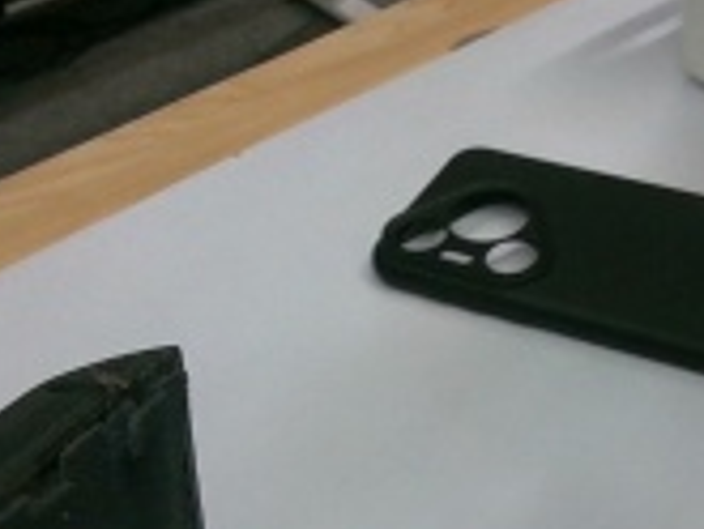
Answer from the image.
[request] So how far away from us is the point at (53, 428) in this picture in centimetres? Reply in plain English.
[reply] 7.8 cm from the camera.
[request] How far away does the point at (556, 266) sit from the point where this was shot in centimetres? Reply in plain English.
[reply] Depth: 30.1 cm.
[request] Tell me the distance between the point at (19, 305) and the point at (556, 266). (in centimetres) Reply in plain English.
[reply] ~19.1 cm
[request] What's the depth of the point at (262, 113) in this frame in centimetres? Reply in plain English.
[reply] It's about 47.0 cm away.
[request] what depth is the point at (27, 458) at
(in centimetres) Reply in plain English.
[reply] Looks like 7.4 cm.
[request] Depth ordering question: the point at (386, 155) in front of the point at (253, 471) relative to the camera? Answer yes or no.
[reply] no
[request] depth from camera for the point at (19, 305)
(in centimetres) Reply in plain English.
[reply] I'd estimate 35.8 cm.
